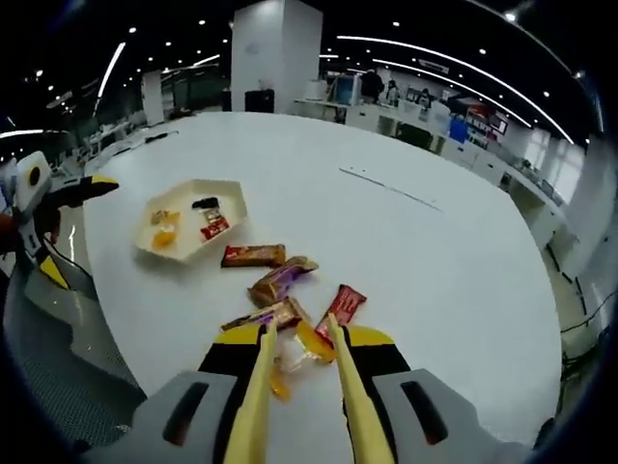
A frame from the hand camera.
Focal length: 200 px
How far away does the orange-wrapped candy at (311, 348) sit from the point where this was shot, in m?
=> 0.167 meters.
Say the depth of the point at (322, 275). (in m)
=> 0.257 meters.
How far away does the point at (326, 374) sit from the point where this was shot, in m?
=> 0.165 meters.
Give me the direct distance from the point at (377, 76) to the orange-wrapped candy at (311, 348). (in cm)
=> 471.9 centimeters.
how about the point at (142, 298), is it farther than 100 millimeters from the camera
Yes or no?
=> Yes.
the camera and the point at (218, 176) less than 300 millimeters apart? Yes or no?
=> No.
